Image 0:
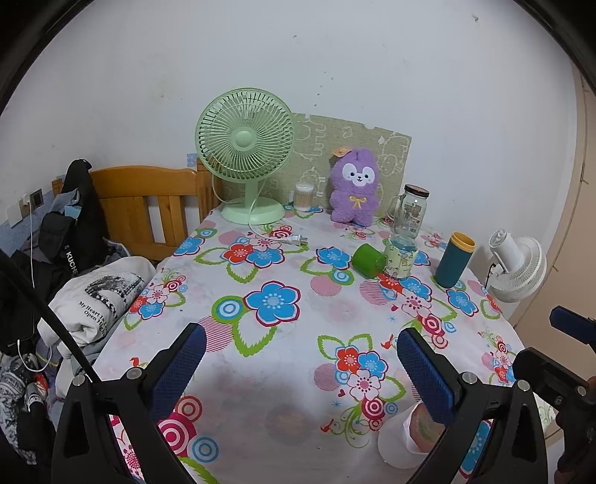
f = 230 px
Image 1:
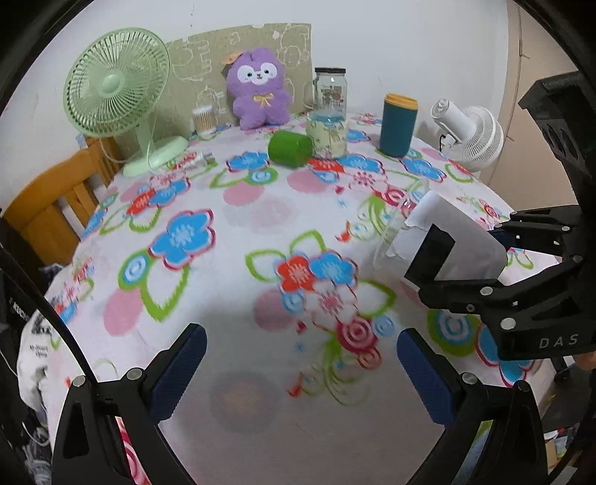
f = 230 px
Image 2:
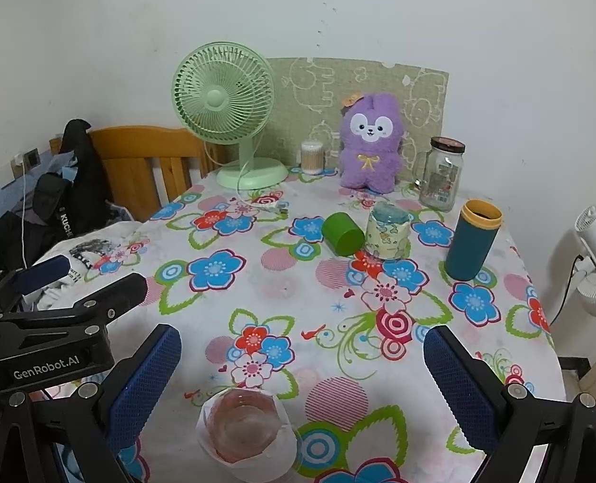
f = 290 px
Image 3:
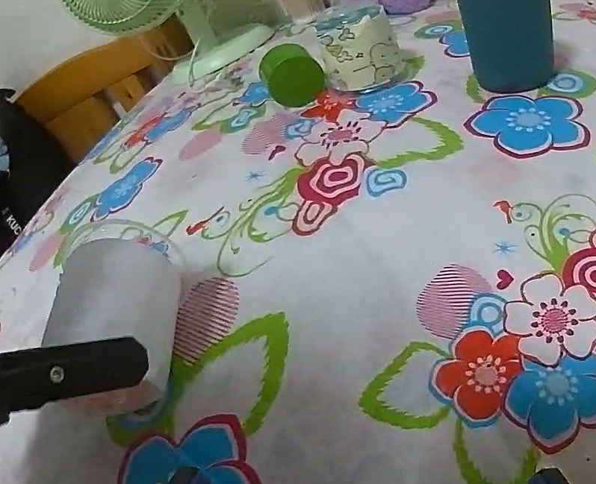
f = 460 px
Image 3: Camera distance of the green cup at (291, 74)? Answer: 0.380 m.
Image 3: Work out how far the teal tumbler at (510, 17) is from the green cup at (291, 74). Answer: 0.186 m.
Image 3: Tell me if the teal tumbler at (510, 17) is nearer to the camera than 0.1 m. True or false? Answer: False.
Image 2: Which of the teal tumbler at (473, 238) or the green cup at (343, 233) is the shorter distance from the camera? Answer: The teal tumbler.
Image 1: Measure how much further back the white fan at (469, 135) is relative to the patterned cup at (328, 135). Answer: 0.234 m.
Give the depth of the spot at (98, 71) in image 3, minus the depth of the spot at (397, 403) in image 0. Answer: 0.683 m.
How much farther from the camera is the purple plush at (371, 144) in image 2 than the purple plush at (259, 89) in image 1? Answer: 0.172 m.
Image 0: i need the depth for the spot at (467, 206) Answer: 0.673 m.
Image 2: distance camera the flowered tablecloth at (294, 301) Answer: 0.358 m.
